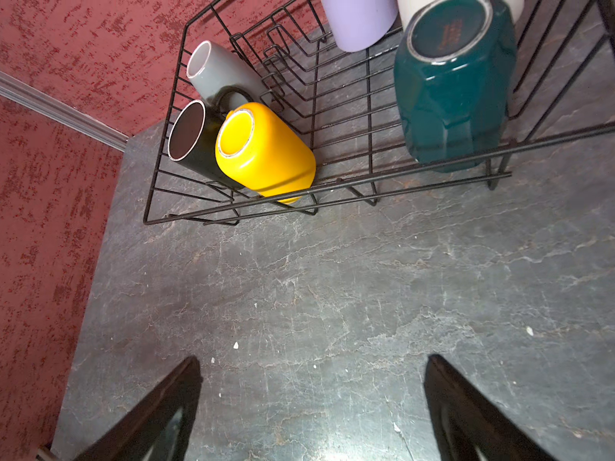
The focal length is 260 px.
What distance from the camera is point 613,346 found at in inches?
7.26

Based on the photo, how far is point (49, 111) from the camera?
64.1 cm

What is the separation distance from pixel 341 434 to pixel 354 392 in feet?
0.134

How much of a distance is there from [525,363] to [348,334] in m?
0.151

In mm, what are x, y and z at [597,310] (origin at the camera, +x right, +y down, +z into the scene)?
(216, 56, 192)

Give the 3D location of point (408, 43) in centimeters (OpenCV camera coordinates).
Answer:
(6.7, -11.6, 16.7)

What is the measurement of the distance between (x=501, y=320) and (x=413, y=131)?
0.167m

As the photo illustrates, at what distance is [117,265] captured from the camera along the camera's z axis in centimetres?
59.8

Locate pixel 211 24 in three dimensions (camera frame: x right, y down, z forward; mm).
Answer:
(-171, -345, 455)

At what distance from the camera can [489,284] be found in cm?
23.0

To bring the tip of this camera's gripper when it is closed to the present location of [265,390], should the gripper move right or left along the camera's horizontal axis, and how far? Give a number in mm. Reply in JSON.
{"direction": "left", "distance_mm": 51}

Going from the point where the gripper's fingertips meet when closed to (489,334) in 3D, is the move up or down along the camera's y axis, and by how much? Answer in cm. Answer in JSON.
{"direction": "down", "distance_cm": 3.5}

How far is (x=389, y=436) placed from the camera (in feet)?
0.801

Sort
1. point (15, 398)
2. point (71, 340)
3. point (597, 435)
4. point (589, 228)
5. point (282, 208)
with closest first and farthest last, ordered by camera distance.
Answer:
point (597, 435)
point (589, 228)
point (282, 208)
point (15, 398)
point (71, 340)

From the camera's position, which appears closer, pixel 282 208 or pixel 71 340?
pixel 282 208

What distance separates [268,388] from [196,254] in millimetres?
243

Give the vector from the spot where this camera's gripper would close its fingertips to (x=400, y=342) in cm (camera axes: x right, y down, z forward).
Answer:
(9.2, 5.5, 16.2)

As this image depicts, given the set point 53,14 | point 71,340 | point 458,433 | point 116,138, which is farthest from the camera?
point 116,138

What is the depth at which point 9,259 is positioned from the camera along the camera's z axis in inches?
22.65

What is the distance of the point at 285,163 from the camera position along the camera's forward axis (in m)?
0.285

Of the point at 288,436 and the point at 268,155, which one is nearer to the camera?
the point at 268,155

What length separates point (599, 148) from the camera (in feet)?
0.692

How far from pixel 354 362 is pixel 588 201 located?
0.244m

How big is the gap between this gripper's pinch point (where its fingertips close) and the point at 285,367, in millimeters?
246

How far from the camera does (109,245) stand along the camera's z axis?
647 millimetres

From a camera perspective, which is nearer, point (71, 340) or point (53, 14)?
point (53, 14)

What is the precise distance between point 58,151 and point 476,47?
2.976 feet
